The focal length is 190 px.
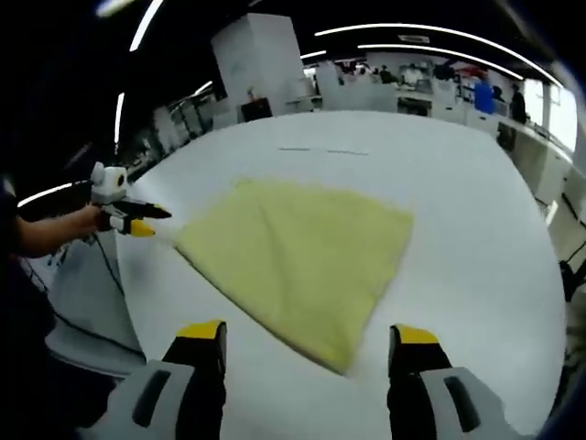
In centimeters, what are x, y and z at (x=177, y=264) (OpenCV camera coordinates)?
(-21.5, 4.8, 27.6)

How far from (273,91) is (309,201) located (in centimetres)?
283.0

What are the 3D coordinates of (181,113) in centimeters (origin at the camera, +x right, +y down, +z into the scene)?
(-342.1, -342.4, 379.5)

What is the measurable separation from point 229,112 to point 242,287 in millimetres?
1818

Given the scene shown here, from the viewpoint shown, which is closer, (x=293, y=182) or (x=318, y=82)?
(x=293, y=182)

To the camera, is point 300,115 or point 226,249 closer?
point 226,249

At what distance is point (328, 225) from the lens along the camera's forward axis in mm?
263

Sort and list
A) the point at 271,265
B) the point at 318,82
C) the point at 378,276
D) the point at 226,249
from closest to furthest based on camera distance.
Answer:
the point at 378,276 → the point at 271,265 → the point at 226,249 → the point at 318,82

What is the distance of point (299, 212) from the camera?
297 millimetres

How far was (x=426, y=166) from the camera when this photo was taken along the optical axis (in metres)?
0.340

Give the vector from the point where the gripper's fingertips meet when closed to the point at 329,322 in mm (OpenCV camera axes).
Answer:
(12, 26, 43)

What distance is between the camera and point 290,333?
170mm

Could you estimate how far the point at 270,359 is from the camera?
15.3 centimetres

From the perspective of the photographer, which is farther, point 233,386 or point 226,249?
point 226,249

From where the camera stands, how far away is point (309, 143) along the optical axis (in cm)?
54.5

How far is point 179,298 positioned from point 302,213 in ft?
0.731

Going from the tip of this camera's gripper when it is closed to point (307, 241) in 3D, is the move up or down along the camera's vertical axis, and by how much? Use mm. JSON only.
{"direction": "up", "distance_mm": 48}

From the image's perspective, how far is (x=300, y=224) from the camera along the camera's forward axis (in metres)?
0.277

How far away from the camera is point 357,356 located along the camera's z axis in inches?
5.59

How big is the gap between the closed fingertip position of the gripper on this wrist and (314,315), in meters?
0.056

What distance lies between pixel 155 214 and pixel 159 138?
5617mm

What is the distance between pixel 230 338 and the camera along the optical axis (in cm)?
17.4

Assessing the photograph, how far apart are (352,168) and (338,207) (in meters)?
0.143

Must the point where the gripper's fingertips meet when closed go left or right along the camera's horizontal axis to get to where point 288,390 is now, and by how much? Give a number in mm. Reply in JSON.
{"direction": "left", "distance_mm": 25}

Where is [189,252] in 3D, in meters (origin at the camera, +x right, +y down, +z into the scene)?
(-0.196, 0.028, 0.288)

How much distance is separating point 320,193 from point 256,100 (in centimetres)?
278.7

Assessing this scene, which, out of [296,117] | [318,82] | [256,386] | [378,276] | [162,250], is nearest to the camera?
[256,386]
